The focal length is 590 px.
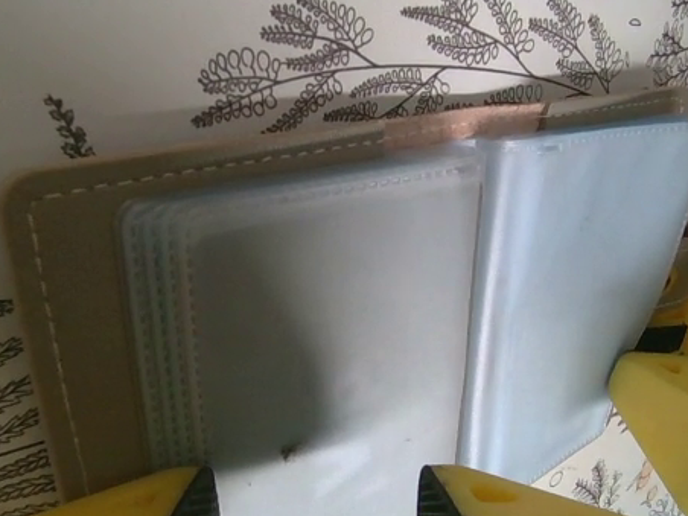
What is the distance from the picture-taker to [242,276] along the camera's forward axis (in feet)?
0.276

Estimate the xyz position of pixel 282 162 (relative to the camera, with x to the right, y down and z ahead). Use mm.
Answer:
(-9, -14, 89)

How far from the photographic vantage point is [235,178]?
85 millimetres

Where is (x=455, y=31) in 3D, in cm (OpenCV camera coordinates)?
(2.0, -4.1, 11.0)

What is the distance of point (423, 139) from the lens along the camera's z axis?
106 millimetres

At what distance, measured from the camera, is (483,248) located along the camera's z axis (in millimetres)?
116

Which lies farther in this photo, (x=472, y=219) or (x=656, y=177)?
(x=656, y=177)

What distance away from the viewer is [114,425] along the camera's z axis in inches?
3.26

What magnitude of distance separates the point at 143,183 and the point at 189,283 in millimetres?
15

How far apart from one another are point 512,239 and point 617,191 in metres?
0.032

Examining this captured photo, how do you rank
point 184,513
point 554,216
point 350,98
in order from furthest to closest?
1. point 554,216
2. point 350,98
3. point 184,513

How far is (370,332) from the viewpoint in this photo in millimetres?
102

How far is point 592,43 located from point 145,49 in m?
0.102

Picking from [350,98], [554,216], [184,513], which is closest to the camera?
[184,513]

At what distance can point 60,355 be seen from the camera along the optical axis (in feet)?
0.252

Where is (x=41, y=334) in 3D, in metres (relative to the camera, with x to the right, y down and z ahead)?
(-0.040, 0.010, 0.076)

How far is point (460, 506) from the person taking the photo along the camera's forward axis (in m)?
0.074

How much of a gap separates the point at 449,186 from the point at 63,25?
0.210ft

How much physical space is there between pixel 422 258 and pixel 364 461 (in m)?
0.040

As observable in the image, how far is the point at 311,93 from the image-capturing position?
3.72 inches

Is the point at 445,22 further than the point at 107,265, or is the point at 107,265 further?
the point at 445,22

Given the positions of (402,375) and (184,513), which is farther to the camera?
(402,375)
